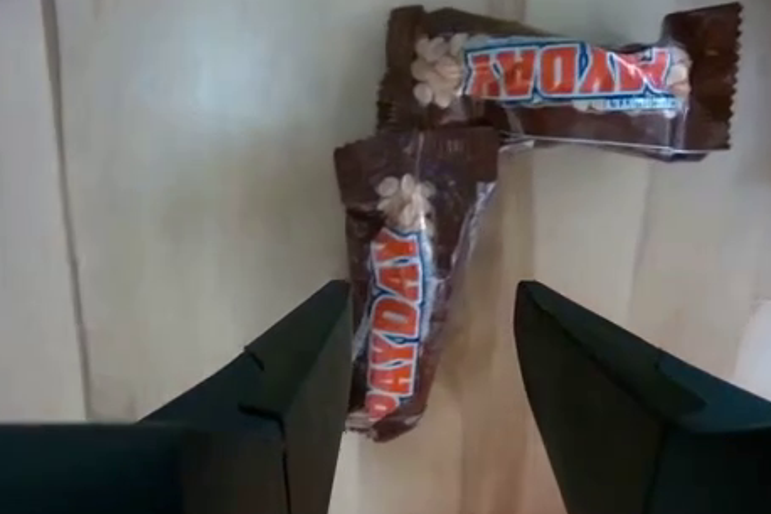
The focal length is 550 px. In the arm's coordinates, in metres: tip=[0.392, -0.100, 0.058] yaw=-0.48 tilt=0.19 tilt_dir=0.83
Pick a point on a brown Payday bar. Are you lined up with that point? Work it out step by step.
Brown Payday bar: at (416, 177)
Spot straight below the gripper: (433, 274)
Error right in the picture ≈ -0.004 m
Error up in the picture ≈ 0.024 m
Picture right, in the arm's axes = (cos(yaw), sin(yaw)) = (cos(-0.48), sin(-0.48)) = (0.887, -0.462)
Picture up, in the arm's axes = (-sin(yaw), cos(yaw)) = (0.462, 0.887)
Move = error right · picture right + error up · picture up = -0.004 · (0.887, -0.462) + 0.024 · (0.462, 0.887) = (0.008, 0.023) m
Target = tip + move = (0.392, -0.100) + (0.008, 0.023) = (0.400, -0.077) m
Distance to move = √(0.008² + 0.023²) = 0.024 m
Lined up (within 0.02 m)? 0.024 ≥ 0.02, so no
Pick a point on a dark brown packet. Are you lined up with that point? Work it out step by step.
Dark brown packet: at (685, 135)
Spot straight below the gripper: (433, 274)
Error right in the picture ≈ 0.070 m
Error up in the picture ≈ 0.034 m
Picture right, in the arm's axes = (cos(yaw), sin(yaw)) = (cos(-0.48), sin(-0.48)) = (0.887, -0.462)
Picture up, in the arm's axes = (-sin(yaw), cos(yaw)) = (0.462, 0.887)
Move = error right · picture right + error up · picture up = 0.070 · (0.887, -0.462) + 0.034 · (0.462, 0.887) = (0.078, -0.002) m
Target = tip + move = (0.392, -0.100) + (0.078, -0.002) = (0.470, -0.102) m
Distance to move = √(0.078² + (-0.002)²) = 0.078 m
Lined up (within 0.02 m)? 0.078 ≥ 0.02, so no
